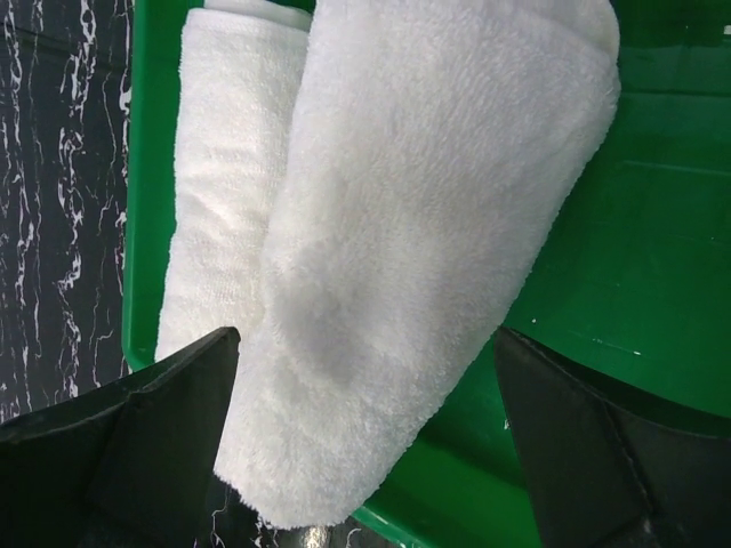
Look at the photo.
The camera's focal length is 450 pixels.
**Question:** Please tell me the depth of point x=393, y=65 as seen from the camera.
**Answer:** 12.7 centimeters.

**Question:** Compared to point x=556, y=62, how much farther from the lens is point x=18, y=371?
**Answer:** 44.5 centimeters.

**Question:** What's the camera-distance offset of point x=675, y=136 beyond point x=443, y=93?
**Answer:** 4.6 centimeters.

**Question:** Along the viewing direction, how far away is point x=273, y=414?
**Answer:** 17.0 centimeters.

**Question:** distance point x=18, y=371 and point x=273, y=414
**Answer:** 57.6 centimeters.

**Question:** Depth of point x=600, y=291 from the viewer?
**Answer:** 19.1 centimeters.

**Question:** How distant is point x=556, y=62 from point x=443, y=93?
**Answer:** 3.2 centimeters.

